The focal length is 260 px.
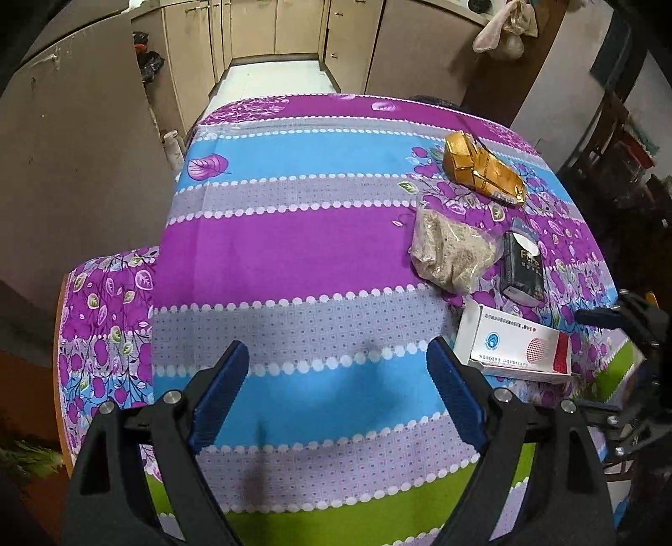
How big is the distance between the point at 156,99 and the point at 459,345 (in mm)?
1252

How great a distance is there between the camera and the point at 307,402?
14.1 cm

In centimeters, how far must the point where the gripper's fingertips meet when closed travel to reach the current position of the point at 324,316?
3.8

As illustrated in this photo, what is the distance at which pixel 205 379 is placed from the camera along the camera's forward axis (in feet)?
0.256

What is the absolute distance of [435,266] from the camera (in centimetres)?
17.8

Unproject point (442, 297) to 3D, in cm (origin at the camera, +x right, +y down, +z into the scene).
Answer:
(7.9, 1.5, 18.3)

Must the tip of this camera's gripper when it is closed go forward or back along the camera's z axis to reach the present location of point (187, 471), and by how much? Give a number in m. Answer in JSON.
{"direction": "back", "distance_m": 0.091}

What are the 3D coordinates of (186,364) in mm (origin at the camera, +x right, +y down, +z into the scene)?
(-98, 56, 138)

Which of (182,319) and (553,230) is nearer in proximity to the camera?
(182,319)

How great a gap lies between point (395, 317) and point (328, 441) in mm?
93

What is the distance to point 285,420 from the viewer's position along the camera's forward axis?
134 millimetres

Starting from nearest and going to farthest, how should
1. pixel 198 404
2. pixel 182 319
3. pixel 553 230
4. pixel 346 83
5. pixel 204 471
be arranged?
pixel 198 404, pixel 204 471, pixel 182 319, pixel 553 230, pixel 346 83

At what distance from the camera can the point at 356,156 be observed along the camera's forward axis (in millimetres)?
243

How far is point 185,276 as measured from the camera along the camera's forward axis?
0.164 metres

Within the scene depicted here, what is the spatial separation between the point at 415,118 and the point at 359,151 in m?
0.143

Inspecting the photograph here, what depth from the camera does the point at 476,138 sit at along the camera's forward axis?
314mm

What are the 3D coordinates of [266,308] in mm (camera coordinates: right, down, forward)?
(-47, 20, 163)

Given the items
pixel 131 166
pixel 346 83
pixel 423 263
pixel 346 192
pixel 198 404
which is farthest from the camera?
pixel 346 83

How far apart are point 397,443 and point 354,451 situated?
1.07 inches

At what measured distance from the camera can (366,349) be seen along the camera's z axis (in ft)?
0.523

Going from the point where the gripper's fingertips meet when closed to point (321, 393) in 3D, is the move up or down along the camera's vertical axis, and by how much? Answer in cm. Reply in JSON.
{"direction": "down", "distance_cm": 3.5}

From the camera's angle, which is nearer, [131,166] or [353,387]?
[353,387]

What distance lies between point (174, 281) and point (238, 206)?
0.080 m

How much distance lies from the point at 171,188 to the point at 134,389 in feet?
2.523

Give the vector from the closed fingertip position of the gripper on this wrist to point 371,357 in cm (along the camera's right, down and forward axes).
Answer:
(2.2, 1.6, 2.7)

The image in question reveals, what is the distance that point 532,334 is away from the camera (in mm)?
153

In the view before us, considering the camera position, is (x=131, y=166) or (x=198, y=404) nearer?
(x=198, y=404)
